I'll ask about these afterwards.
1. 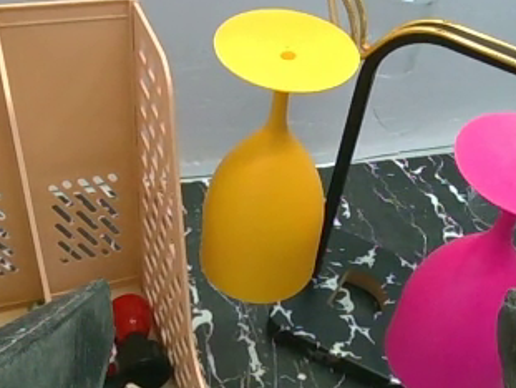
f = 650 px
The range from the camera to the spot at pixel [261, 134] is 15.0 inches.
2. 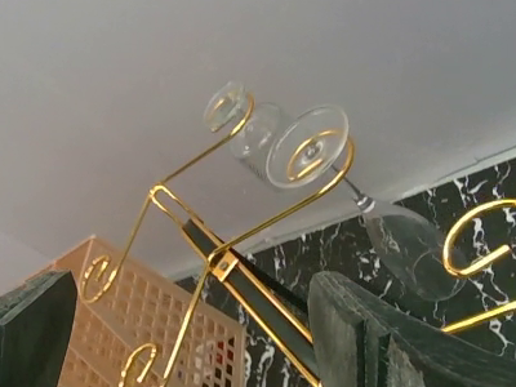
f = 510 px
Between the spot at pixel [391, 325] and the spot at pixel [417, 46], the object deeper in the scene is the spot at pixel [417, 46].
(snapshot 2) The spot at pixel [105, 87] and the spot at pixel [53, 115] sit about 4.1 inches from each other.
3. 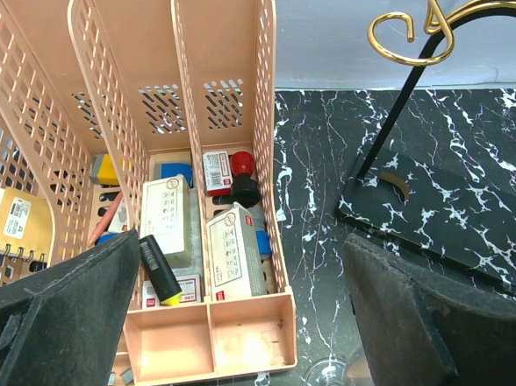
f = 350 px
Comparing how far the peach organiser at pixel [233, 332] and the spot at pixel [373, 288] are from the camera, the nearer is the spot at pixel [373, 288].
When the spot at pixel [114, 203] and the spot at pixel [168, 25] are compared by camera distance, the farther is the spot at pixel [114, 203].
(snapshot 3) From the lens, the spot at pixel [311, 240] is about 18.2 inches away.
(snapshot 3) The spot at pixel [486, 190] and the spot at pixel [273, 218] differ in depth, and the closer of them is the spot at pixel [273, 218].
